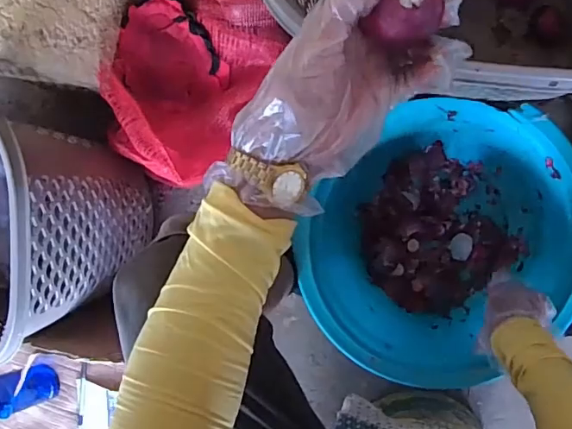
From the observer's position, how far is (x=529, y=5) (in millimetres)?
740

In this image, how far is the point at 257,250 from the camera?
31.8cm

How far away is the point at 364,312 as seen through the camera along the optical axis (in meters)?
0.74

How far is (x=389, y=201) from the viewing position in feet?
2.72

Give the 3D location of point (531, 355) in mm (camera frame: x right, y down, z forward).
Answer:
(232, 145, 469)

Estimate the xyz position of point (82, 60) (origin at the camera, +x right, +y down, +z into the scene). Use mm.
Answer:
(-292, -204, 691)

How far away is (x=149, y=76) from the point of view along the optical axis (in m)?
0.78

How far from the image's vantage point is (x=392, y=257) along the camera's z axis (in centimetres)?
79.0

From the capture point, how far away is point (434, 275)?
2.604ft

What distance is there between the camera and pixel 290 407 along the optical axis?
15.69 inches

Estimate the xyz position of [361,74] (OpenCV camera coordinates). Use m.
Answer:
(0.047, -0.089, 0.329)

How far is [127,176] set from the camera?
2.690ft

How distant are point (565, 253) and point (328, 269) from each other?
12.98 inches
